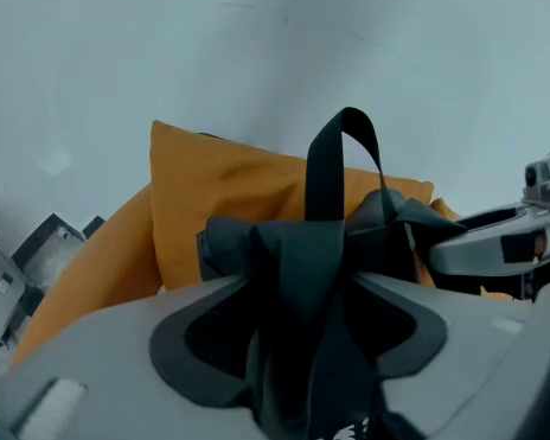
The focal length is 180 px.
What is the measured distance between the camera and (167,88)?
0.322 m

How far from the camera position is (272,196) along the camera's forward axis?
259mm

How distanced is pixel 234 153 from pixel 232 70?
19.5 cm

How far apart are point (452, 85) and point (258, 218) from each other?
511 mm

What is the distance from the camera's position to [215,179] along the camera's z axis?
0.261 metres

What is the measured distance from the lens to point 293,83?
0.960 feet

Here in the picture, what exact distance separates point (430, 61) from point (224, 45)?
0.439 metres

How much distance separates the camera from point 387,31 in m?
0.184

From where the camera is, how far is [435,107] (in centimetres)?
25.4

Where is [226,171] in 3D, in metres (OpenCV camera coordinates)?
(-0.074, -0.072, 0.264)

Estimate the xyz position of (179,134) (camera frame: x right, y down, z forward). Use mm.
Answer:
(-166, -137, 270)

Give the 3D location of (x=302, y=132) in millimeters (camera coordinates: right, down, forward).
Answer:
(57, -192, 357)

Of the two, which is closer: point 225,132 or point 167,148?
point 167,148

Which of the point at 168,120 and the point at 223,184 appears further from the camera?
the point at 168,120

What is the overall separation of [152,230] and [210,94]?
0.995 ft

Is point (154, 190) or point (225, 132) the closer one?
point (154, 190)

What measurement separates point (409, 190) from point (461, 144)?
271 mm

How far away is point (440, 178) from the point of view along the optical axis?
1.191ft

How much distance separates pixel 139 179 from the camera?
0.502 meters

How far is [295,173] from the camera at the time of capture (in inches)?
10.62

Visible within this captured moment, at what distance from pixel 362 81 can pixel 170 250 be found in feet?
1.596
